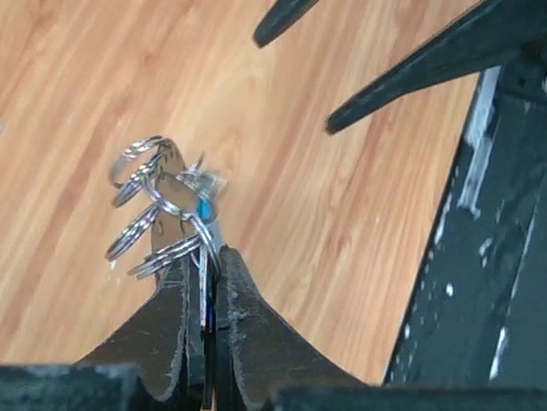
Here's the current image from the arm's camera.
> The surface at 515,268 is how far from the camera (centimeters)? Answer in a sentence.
Seen from the camera, the surface at 515,268 lies at a depth of 43.5 cm.
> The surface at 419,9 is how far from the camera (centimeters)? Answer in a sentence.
Seen from the camera, the surface at 419,9 lies at a depth of 49.7 cm.
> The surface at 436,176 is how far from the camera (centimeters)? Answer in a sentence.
Seen from the camera, the surface at 436,176 lies at a depth of 45.5 cm.
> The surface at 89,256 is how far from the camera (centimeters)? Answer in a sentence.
Seen from the camera, the surface at 89,256 lies at a depth of 42.2 cm.
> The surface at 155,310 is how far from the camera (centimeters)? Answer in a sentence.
Seen from the camera, the surface at 155,310 lies at a depth of 9.8 cm.
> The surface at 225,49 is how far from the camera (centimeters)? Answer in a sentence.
Seen from the camera, the surface at 225,49 lies at a depth of 47.7 cm.
